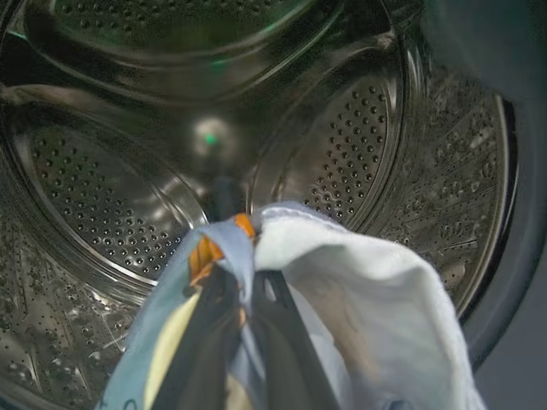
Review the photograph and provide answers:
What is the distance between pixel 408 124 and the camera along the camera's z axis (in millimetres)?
433

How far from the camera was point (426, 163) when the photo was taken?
41.1 centimetres

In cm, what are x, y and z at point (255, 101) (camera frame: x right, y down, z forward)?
(-2.1, -13.0, 43.0)

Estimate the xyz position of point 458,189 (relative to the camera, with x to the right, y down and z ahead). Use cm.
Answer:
(18.5, -1.5, 35.2)

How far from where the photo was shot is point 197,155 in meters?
0.445

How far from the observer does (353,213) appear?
0.482m

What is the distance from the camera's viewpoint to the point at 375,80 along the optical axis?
0.425 meters

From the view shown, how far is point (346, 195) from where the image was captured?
47.2cm

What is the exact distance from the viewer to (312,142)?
45.0cm

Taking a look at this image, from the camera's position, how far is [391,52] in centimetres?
40.4

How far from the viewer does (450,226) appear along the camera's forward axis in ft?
1.164

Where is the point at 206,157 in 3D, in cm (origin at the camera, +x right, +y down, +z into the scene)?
(-8.6, -6.2, 44.5)
